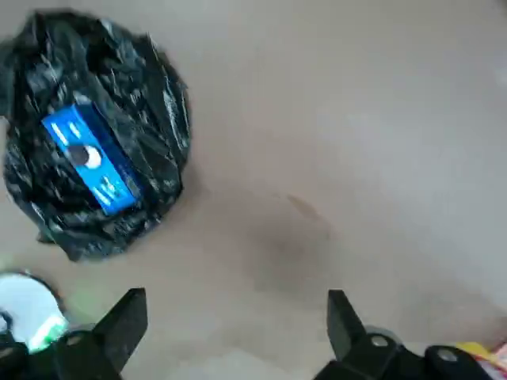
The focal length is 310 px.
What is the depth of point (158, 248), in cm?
62.1
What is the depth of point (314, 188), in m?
0.58
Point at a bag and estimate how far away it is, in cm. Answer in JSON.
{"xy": [154, 102], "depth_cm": 44.1}
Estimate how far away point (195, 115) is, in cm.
52.4
